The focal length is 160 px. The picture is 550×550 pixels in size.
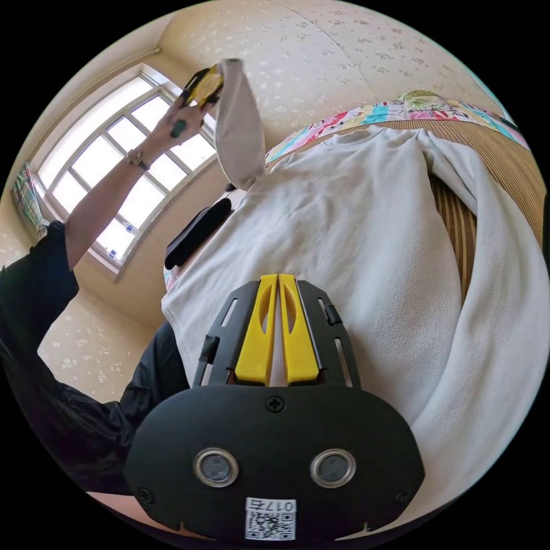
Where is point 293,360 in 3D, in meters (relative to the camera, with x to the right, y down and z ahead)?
(0.008, 0.035, 0.064)

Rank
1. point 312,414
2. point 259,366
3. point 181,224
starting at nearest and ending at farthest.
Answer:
point 312,414 < point 259,366 < point 181,224

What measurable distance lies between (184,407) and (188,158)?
2.339m

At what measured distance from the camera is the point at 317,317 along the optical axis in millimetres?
83

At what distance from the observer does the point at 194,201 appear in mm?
1507

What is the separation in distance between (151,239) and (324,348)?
75.23 inches

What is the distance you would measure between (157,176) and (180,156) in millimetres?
375

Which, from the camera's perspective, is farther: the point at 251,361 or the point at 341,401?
the point at 251,361

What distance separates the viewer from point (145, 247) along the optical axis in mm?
1352

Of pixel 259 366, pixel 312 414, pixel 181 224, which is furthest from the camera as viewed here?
pixel 181 224

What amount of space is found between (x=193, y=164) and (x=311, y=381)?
2.306 metres

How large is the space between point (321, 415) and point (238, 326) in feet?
0.179

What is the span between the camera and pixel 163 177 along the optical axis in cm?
139.2

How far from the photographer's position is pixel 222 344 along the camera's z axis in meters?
0.069

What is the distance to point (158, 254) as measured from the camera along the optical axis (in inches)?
56.69

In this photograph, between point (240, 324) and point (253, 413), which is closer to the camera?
point (253, 413)

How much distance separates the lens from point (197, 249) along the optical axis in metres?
0.653

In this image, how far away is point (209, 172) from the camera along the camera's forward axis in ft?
4.895

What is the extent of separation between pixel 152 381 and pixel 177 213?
1660 mm

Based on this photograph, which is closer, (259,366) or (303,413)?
(303,413)

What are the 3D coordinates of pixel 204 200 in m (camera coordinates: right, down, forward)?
(-0.778, -0.877, 1.558)

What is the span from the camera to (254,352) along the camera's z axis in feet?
0.221

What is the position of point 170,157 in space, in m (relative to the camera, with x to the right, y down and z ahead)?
(-1.253, -1.469, 1.341)
